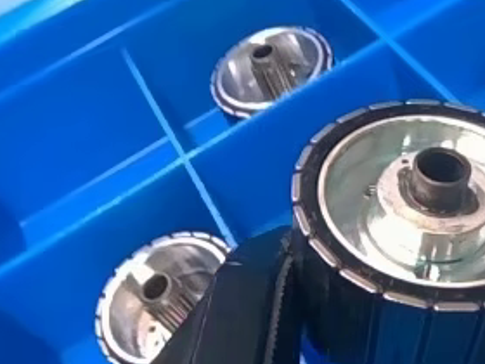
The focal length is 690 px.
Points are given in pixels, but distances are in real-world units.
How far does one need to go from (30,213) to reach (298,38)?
8.7 centimetres

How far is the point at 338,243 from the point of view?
0.266 feet

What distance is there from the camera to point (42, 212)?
0.195 metres

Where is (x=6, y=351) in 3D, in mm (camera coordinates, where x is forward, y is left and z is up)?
(151, 49, -35)

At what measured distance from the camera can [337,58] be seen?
0.599ft

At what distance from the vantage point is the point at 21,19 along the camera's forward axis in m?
0.168

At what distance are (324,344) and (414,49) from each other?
0.303 feet

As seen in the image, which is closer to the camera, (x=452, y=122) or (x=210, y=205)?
(x=452, y=122)

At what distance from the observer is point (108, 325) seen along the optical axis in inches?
5.83

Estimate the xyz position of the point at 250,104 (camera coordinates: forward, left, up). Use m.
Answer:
(0.166, -0.002, 0.019)

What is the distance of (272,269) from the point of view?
0.085 meters

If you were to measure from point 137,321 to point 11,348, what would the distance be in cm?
2.8

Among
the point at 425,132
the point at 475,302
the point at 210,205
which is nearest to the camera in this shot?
the point at 475,302

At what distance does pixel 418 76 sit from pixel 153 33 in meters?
0.068

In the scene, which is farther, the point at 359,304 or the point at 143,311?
the point at 143,311

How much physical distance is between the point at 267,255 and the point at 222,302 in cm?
1.3

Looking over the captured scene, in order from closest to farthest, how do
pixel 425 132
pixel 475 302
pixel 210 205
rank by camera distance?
1. pixel 475 302
2. pixel 425 132
3. pixel 210 205

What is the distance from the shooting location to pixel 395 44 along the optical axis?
15.2 cm

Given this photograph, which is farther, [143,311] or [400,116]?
[143,311]

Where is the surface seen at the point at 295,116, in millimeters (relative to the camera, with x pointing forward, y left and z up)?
(153, -12, 15)

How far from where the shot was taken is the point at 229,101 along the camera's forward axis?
0.168 m

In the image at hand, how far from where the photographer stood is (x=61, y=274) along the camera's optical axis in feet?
0.514
